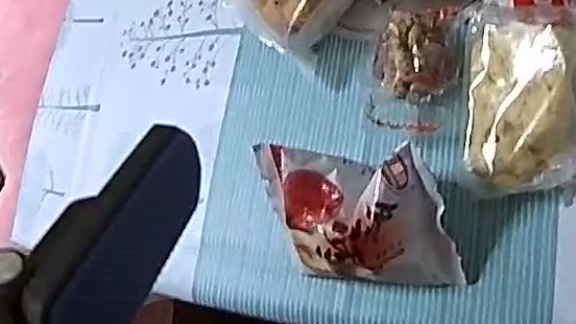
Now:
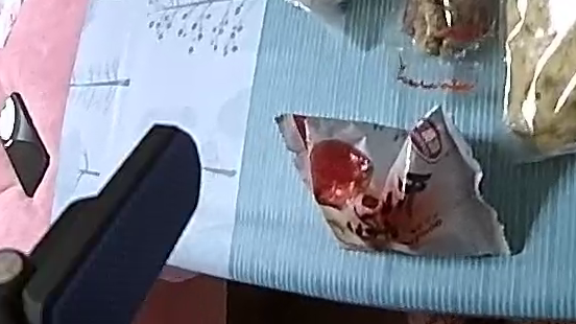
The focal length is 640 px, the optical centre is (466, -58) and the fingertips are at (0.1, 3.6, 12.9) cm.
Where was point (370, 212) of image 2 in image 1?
[340, 237]
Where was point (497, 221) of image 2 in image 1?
[455, 252]
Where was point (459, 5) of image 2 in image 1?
[427, 54]
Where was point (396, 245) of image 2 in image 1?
[360, 270]
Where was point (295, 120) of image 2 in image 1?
[271, 149]
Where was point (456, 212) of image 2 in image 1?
[418, 242]
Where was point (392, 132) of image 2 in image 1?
[360, 167]
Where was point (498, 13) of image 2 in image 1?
[462, 62]
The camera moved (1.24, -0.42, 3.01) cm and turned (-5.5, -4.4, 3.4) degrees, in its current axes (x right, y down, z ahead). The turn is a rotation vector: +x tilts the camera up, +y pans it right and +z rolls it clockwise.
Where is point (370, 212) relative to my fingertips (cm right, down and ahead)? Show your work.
Same point in image 1: (340, 237)
Lens distortion: too large to triangulate
Depth ≈ 27.1 cm
Right of the camera ≈ -4.4 cm
Down from the camera ≈ 12.3 cm
Offset = (right, down, depth) - fingertips = (-4.4, 12.3, 27.1) - (0.1, 3.6, 12.9) = (-4.5, 8.7, 14.2) cm
Would the fingertips close on that exact spot? no
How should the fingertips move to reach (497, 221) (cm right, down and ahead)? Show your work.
Same point in image 1: (455, 252)
Lens distortion: too large to triangulate
Depth ≈ 29.5 cm
Right of the camera ≈ 1.5 cm
Down from the camera ≈ 13.8 cm
Offset = (right, down, depth) - fingertips = (1.5, 13.8, 29.5) - (0.1, 3.6, 12.9) = (1.4, 10.2, 16.6) cm
Would the fingertips close on that exact spot? no
